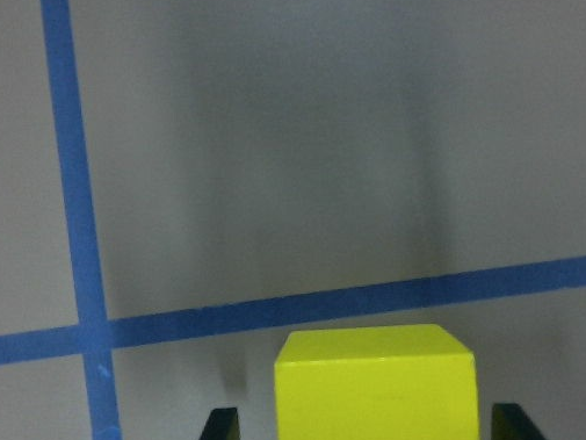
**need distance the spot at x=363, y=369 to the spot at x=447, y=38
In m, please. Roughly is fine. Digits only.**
0.12

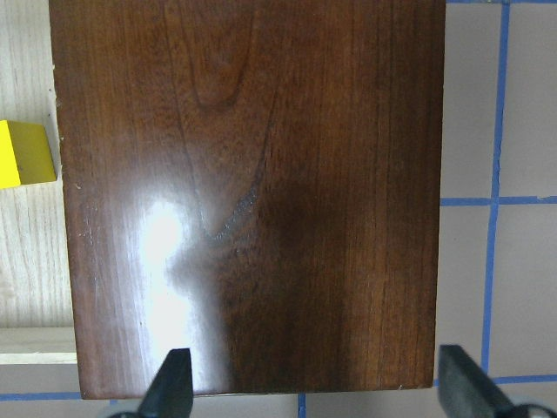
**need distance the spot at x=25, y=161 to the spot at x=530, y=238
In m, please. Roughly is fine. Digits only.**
0.56

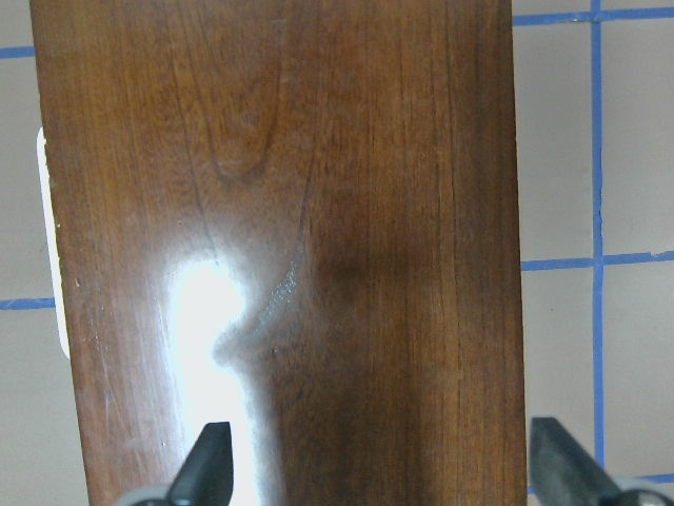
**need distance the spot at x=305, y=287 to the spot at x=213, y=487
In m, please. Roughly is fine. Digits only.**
0.16

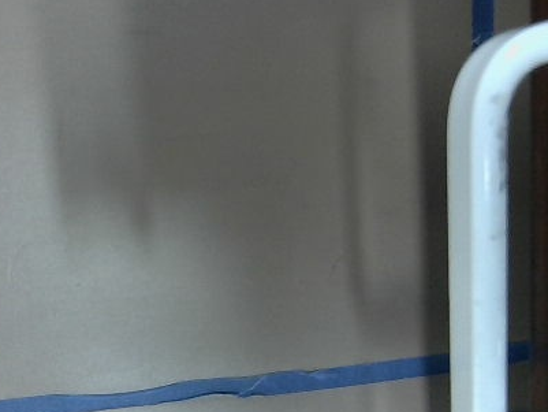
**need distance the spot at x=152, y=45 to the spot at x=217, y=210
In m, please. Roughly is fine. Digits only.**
0.07

